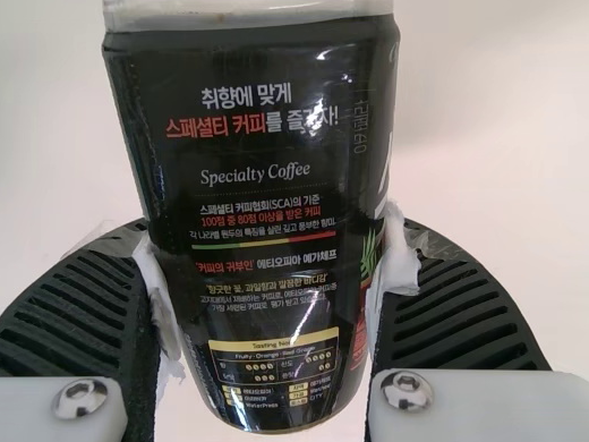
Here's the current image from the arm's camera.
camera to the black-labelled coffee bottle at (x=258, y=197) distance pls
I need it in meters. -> 0.086 meters
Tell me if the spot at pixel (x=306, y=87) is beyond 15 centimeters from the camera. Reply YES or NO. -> NO
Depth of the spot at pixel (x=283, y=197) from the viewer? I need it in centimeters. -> 8.6 centimeters
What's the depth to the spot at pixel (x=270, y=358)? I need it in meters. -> 0.103 meters
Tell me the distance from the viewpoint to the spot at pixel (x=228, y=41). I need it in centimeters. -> 7.5 centimeters
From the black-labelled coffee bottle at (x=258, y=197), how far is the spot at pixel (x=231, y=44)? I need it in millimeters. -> 27 millimeters
